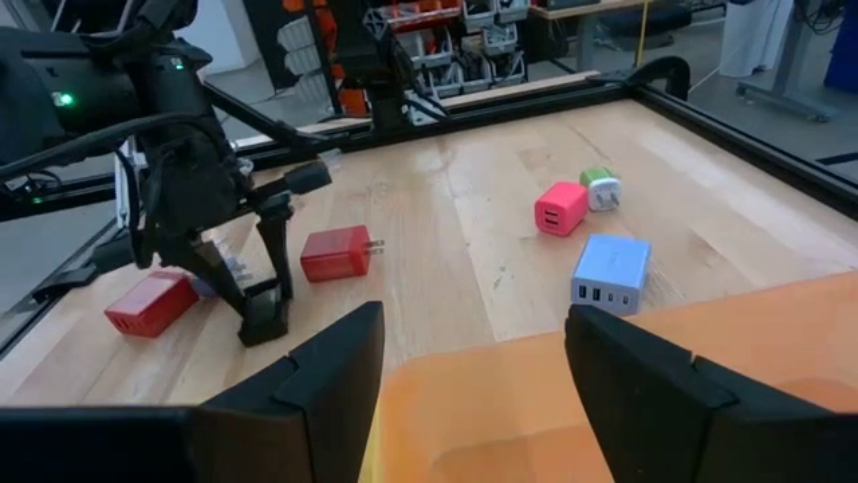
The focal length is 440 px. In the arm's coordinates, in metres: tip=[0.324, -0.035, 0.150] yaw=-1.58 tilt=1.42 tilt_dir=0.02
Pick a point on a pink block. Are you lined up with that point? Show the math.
Pink block: pixel (561, 208)
Going straight down, the gripper lands: below the picture
Offset right in the picture ≈ 0.083 m
Offset up in the picture ≈ 0.251 m
Picture right, in the arm's axes = (cos(yaw), sin(yaw)) = (cos(-1.58), sin(-1.58)) = (-0.009, -1.000)
Picture up, in the arm's axes = (-sin(yaw), cos(yaw)) = (1.000, -0.009)
Move = offset right × picture right + offset up × picture up = 0.083 × (-0.009, -1.000) + 0.251 × (1.000, -0.009) = (0.250, -0.085) m
Goal = tip + move = (0.324, -0.035) + (0.250, -0.085) = (0.574, -0.120) m
Length of the move = √(0.250² + (-0.085)²) = 0.264 m
Lined up (within 0.02 m)? 0.264 ≥ 0.02, so no
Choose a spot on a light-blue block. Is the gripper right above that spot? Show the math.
Light-blue block: pixel (610, 269)
Going straight down, the gripper lands: below the picture
Offset right in the picture ≈ 0.095 m
Offset up in the picture ≈ 0.166 m
Picture right, in the arm's axes = (cos(yaw), sin(yaw)) = (cos(-1.58), sin(-1.58)) = (-0.009, -1.000)
Picture up, in the arm's axes = (-sin(yaw), cos(yaw)) = (1.000, -0.009)
Move = offset right × picture right + offset up × picture up = 0.095 × (-0.009, -1.000) + 0.166 × (1.000, -0.009) = (0.165, -0.096) m
Goal = tip + move = (0.324, -0.035) + (0.165, -0.096) = (0.489, -0.131) m
Length of the move = √(0.165² + (-0.096)²) = 0.191 m
Lined up (within 0.02 m)? 0.191 ≥ 0.02, so no
